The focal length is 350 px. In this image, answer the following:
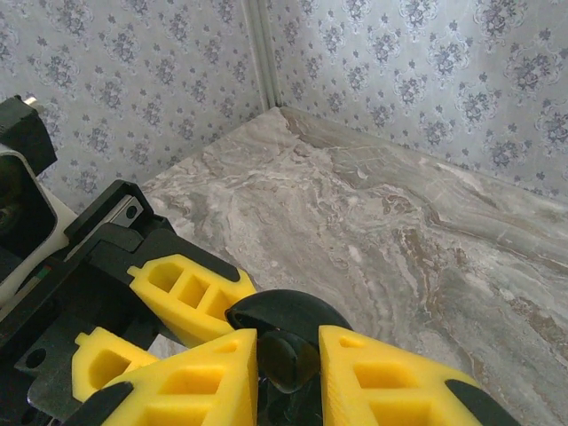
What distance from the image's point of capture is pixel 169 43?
0.668 metres

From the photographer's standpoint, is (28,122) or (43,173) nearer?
(28,122)

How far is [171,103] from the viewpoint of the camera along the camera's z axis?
0.724 m

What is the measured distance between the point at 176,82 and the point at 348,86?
35.3cm

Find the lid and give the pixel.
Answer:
(288, 309)

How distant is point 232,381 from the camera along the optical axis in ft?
0.212

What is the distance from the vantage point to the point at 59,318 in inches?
4.55

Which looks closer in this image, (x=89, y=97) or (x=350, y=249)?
(x=350, y=249)

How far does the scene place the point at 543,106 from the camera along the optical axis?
0.470 meters

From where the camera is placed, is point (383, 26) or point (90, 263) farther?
point (383, 26)

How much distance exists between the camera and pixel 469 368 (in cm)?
35.5

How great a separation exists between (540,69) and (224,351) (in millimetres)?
556

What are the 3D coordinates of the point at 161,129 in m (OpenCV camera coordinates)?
(-0.261, -0.179, 0.732)

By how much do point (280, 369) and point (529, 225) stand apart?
20.25 inches

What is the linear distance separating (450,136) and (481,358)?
37.9 centimetres

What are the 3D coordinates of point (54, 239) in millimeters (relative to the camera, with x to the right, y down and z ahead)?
(-91, 10, 135)

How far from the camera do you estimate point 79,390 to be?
10.1 cm

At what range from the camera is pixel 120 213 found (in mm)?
150

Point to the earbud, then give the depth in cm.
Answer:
(292, 362), 9.0 cm
